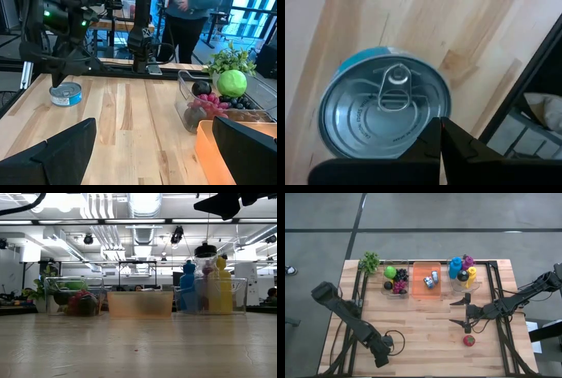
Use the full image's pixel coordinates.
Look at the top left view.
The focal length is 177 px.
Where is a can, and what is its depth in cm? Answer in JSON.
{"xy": [66, 93], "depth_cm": 48.4}
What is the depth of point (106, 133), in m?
0.42
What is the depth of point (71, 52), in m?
0.41
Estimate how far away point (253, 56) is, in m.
3.72
